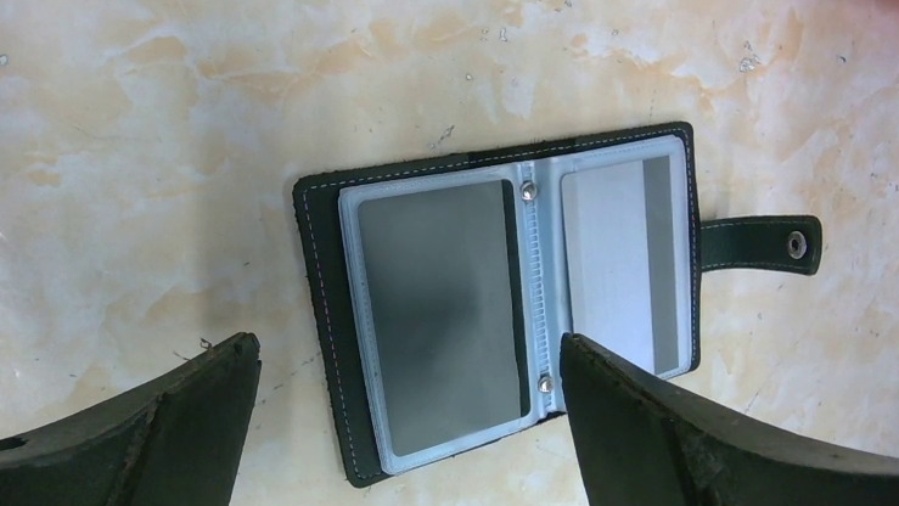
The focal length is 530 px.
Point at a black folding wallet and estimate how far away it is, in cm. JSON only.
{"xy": [483, 252], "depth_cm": 17.3}
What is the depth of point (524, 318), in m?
0.183
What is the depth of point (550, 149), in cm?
18.2
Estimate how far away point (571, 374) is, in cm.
13.9
